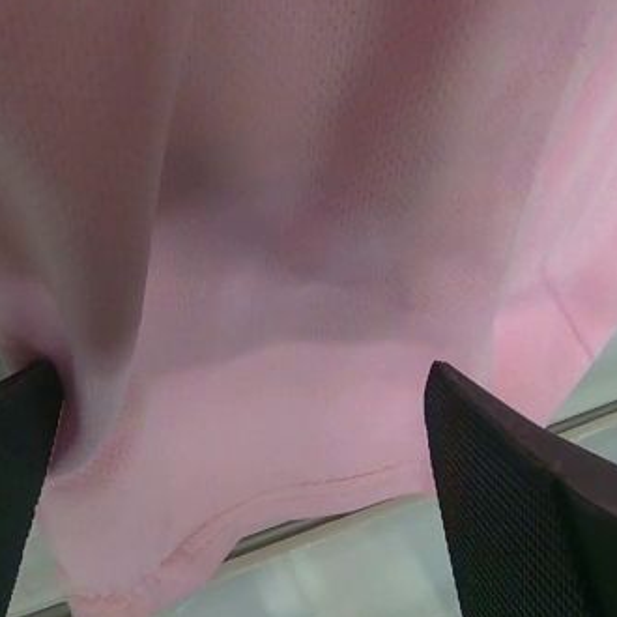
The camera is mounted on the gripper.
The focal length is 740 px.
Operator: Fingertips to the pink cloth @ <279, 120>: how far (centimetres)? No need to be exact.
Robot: 6 cm
